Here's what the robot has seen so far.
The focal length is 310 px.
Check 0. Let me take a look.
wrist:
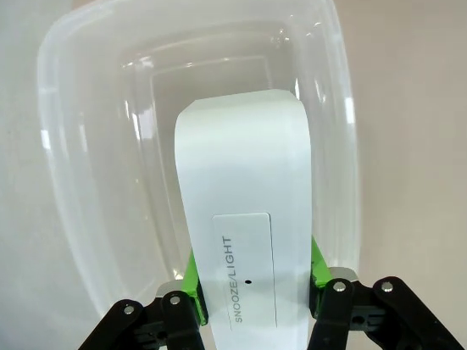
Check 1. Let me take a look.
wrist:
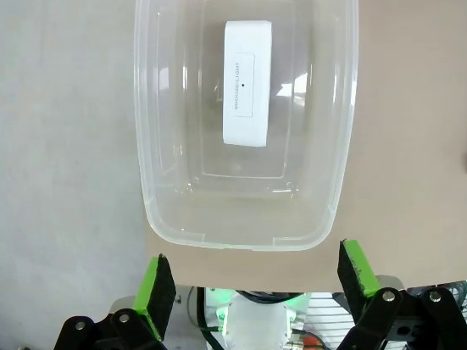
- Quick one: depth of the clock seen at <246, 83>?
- 12.0 in
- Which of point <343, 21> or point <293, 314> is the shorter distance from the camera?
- point <343, 21>
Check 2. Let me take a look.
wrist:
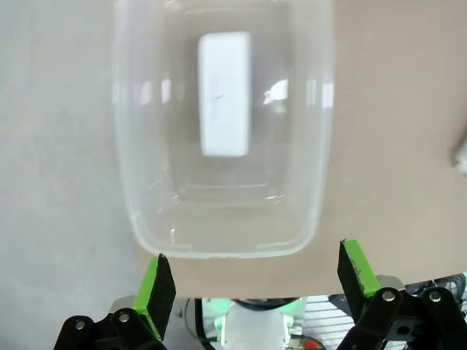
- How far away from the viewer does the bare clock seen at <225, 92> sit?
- 12.6 in
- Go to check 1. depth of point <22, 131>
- 48.2 in
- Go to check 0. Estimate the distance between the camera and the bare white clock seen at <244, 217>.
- 4.2 in
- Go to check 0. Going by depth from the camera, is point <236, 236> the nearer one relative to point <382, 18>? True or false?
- true
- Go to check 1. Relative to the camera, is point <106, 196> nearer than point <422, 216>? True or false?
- false
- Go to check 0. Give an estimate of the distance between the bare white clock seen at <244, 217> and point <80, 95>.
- 7.4 in
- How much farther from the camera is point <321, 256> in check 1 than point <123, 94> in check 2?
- 6.7 in
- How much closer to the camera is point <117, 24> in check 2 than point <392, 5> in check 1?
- 2.1 in
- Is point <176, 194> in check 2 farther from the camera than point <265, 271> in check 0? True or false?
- true
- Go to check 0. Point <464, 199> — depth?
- 10.0 in
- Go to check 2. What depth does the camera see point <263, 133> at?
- 15.7 in
